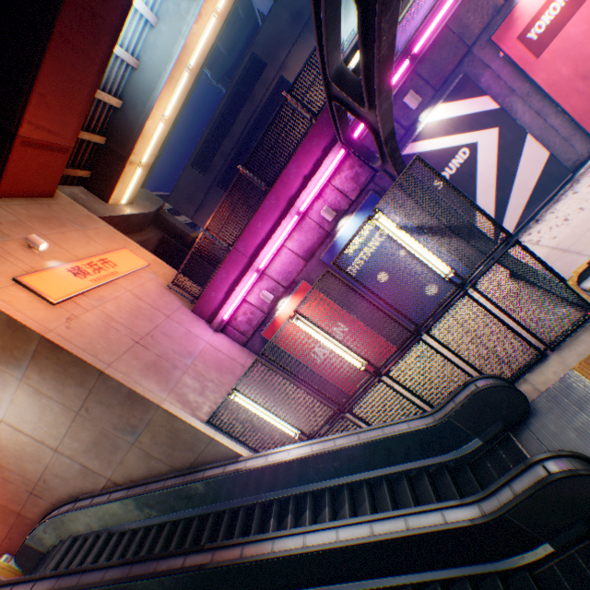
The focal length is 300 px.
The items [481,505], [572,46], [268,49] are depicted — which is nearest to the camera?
[481,505]

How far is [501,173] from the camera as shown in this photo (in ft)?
28.4

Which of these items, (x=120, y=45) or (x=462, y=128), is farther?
(x=120, y=45)

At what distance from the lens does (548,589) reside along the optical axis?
4191 millimetres

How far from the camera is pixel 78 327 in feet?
23.9

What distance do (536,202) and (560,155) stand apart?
4.52ft

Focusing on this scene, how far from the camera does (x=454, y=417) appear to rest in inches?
235

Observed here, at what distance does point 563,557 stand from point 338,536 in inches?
126

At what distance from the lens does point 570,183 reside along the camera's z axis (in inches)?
339

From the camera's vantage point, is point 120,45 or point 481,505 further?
point 120,45

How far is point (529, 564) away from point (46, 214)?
1490cm

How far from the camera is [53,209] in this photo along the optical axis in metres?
10.6

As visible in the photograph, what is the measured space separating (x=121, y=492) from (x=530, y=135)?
14.7 m

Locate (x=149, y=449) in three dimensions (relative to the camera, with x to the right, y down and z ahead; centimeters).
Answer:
(-366, 389, 743)

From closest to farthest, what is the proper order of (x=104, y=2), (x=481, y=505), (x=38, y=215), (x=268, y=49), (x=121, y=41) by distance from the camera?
(x=481, y=505)
(x=104, y=2)
(x=38, y=215)
(x=121, y=41)
(x=268, y=49)

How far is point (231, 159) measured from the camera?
2850 centimetres

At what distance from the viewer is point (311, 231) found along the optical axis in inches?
379

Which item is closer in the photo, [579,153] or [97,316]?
[97,316]

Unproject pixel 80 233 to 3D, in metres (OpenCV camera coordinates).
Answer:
(-7.60, -2.17, 10.46)

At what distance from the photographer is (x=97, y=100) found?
12.1 meters

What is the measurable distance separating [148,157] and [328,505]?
54.4 feet

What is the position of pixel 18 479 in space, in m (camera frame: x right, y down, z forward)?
(-7.56, 5.06, 8.08)

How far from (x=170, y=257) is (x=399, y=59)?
1690cm
